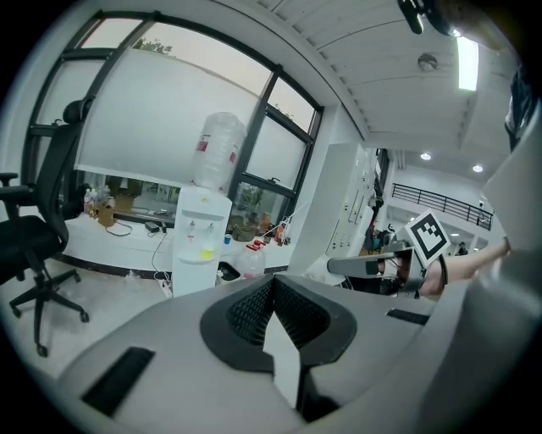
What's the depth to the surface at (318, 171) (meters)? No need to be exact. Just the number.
1.64

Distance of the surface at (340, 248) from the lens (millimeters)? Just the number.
1575

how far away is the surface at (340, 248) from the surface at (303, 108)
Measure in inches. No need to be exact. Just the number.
84

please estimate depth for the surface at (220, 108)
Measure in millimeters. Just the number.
1015

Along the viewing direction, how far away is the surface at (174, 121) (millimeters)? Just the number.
830

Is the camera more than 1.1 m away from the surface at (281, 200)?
Yes

